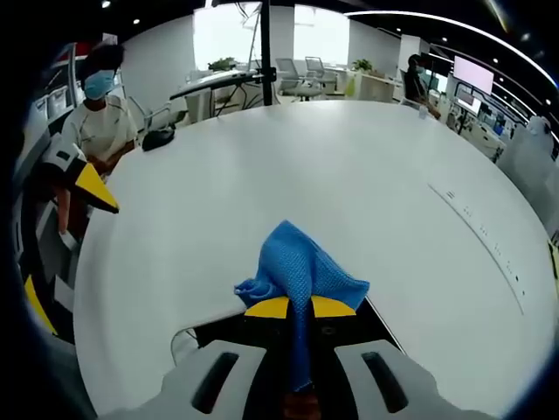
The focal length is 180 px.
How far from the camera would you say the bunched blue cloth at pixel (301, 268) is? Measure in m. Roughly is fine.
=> approximately 0.12 m
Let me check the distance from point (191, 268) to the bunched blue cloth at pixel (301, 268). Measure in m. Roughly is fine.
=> approximately 0.11 m
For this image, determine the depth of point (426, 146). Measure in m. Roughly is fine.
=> approximately 0.34 m
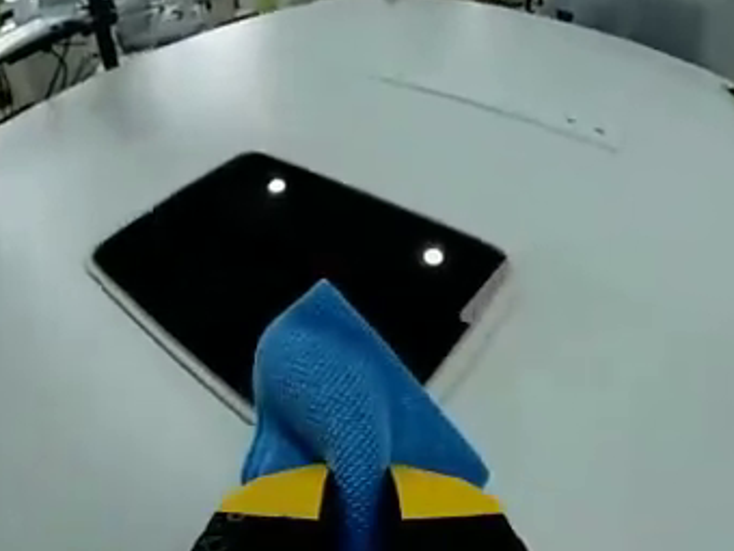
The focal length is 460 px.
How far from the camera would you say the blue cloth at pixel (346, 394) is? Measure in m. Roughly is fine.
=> approximately 0.12 m
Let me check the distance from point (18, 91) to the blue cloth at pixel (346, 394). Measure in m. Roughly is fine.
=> approximately 4.19 m
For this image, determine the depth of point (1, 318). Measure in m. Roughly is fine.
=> approximately 0.23 m
